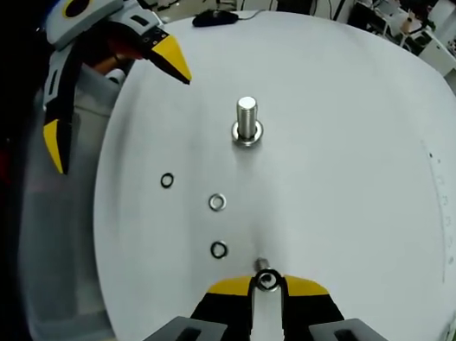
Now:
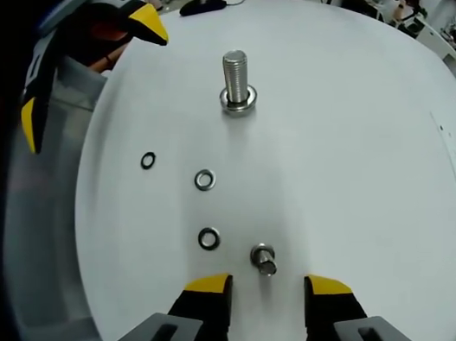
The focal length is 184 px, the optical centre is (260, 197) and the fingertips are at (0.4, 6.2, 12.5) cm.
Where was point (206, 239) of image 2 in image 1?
[217, 250]
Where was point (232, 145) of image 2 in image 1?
[240, 173]
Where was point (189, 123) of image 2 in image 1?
[203, 149]
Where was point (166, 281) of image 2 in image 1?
[181, 285]
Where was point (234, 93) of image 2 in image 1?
[244, 130]
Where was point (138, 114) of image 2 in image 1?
[155, 133]
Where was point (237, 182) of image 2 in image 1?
[244, 205]
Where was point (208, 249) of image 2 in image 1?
[218, 257]
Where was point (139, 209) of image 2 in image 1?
[159, 222]
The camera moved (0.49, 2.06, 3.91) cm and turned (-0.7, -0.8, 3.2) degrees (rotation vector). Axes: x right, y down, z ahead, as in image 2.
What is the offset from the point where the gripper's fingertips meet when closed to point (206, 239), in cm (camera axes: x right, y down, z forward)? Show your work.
Match in image 1: (217, 250)
Lens distortion: small
With the camera's turn undone = (217, 250) rotated by (0.7, 0.8, -3.2) degrees = (223, 250)
Parallax in x = 223 - 206 = 17 px
Pixels from centre = 223 - 260 = -37 px
Depth = (focal length × move right - pixels from centre × move ahead) / parallax = (184 × 0.49 - (-37) × 3.91) / 17 = (90.16 - (-144.67)) / 17 = 234.83 / 17 = 13.8 cm
Right of the camera ≈ -4.3 cm
Down from the camera ≈ 3.3 cm
Offset = (right, down, depth) - fingertips = (-4.3, 3.3, 13.8) - (0.4, 6.2, 12.5) = (-4.7, -2.9, 1.3) cm
Would the fingertips close on that exact spot? no
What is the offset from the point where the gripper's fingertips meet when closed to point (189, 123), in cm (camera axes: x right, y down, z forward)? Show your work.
Match in image 1: (203, 149)
Lens distortion: too large to triangulate
Estimated depth ≈ 16.7 cm
Right of the camera ≈ -7.3 cm
Down from the camera ≈ -7.7 cm
Offset = (right, down, depth) - fingertips = (-7.3, -7.7, 16.7) - (0.4, 6.2, 12.5) = (-7.7, -13.9, 4.2) cm
Would the fingertips close on that exact spot? no
